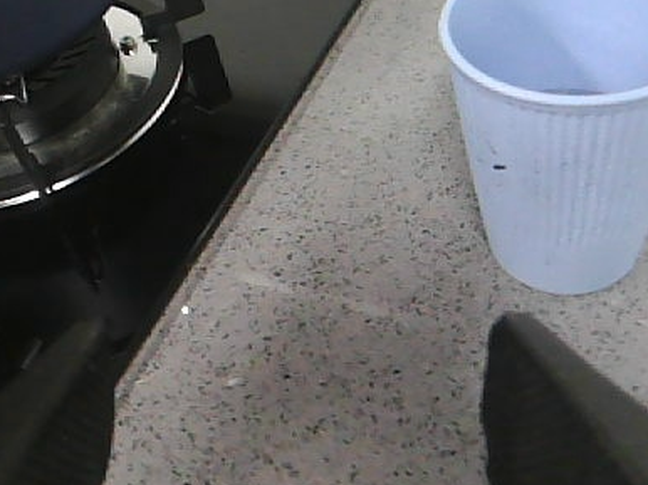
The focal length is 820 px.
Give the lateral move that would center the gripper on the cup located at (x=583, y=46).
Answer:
Close to 10.1 centimeters right.
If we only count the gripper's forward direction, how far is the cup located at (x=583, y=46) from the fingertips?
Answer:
I'd say 19.0 centimeters.
